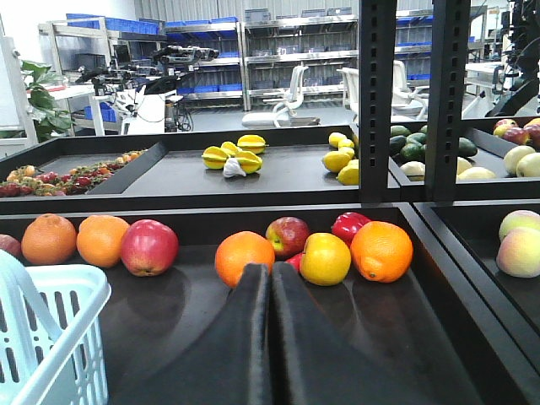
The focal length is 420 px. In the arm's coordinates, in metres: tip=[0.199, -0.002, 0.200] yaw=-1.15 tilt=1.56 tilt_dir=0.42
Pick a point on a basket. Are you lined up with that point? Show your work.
Basket: pixel (51, 363)
Spot straight below the gripper: below the picture
Gap right in the picture ~ -0.162 m
Gap up in the picture ~ 0.140 m
Picture right, in the arm's axes = (cos(yaw), sin(yaw)) = (cos(-1.15), sin(-1.15)) = (0.408, -0.913)
Picture up, in the arm's axes = (-sin(yaw), cos(yaw)) = (0.913, 0.408)
Move = gap right * picture right + gap up * picture up = -0.162 * (0.408, -0.913) + 0.140 * (0.913, 0.408) = (0.062, 0.205) m
New position = tip + move = (0.199, -0.002) + (0.062, 0.205) = (0.261, 0.203) m
Length of the move = sqrt(0.062**2 + 0.205**2) = 0.214 m
Lined up (within 0.02 m)? 0.214 >= 0.02, so no
